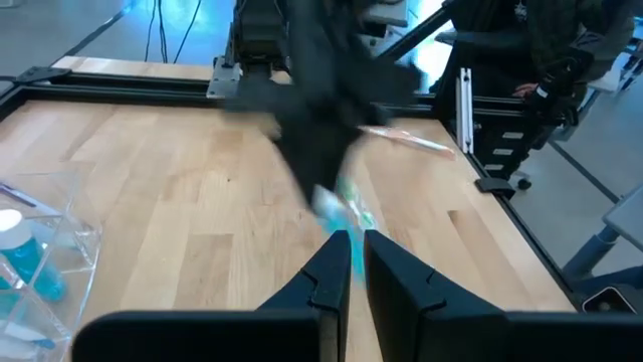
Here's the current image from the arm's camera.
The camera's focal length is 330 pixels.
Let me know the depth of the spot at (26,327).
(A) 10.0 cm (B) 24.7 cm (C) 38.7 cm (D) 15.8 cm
(B)
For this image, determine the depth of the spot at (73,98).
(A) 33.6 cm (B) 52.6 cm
(B)
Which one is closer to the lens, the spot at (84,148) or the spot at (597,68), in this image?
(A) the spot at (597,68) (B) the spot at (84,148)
(B)
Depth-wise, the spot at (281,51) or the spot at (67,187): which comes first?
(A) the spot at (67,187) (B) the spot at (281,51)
(A)
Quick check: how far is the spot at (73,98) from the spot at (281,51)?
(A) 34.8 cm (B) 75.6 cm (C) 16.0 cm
(A)
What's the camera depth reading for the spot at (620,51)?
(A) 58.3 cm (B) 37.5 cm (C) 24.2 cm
(A)
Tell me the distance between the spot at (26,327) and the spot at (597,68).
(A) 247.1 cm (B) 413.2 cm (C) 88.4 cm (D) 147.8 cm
(C)
